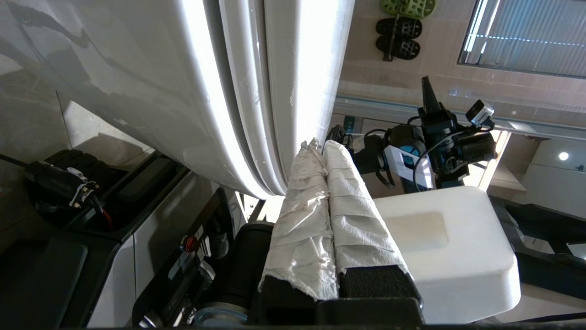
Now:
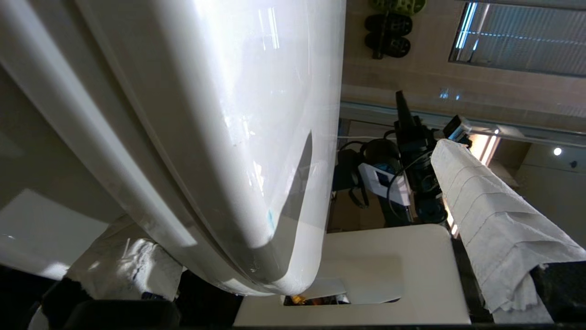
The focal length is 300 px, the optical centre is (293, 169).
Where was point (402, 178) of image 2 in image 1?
[426, 161]
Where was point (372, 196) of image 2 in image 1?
[397, 179]
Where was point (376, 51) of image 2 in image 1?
[387, 53]
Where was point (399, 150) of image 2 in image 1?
[424, 132]
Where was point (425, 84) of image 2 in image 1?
[435, 86]
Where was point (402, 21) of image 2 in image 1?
[412, 24]
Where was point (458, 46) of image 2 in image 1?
[467, 49]
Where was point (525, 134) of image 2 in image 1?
[536, 129]
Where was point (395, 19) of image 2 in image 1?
[406, 22]
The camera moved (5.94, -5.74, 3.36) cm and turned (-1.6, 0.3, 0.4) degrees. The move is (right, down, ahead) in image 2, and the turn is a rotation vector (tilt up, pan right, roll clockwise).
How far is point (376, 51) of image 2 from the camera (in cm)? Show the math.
Match in image 1: (387, 53)
Lens distortion: small
Without the rotation = (387, 53) rotated by (1.6, -0.3, -0.4) degrees = (385, 43)
Parallax in x = 385 - 376 = 9 px, too small to triangulate
Depth by eye ≈ 163.5 cm
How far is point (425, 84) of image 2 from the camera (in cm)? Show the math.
Match in image 1: (435, 86)
Lens distortion: small
Without the rotation = (435, 86) rotated by (1.6, -0.3, -0.4) degrees = (434, 76)
Parallax in x = 434 - 425 = 9 px, too small to triangulate
Depth by eye ≈ 164.3 cm
